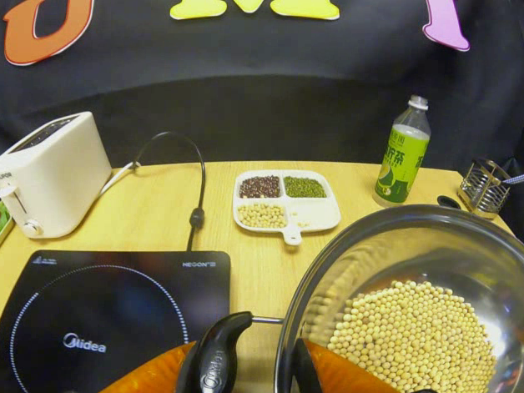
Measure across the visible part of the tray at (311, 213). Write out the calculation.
True span ≈ 15.3 cm
Edges: (233, 207), (338, 207)
Span in pixels = 338 - 233 = 105 px
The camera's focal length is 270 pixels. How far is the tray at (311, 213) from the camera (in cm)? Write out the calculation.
Distance from the camera = focal length · true span / span in pixels = 270 · 15.3 / 105 = 39.3 cm
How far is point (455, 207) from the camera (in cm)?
38.3
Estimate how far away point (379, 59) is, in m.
0.406
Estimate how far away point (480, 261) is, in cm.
18.2
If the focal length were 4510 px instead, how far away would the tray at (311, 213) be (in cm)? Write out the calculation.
Distance from the camera = focal length · true span / span in pixels = 4510 · 15.3 / 105 = 657.2 cm
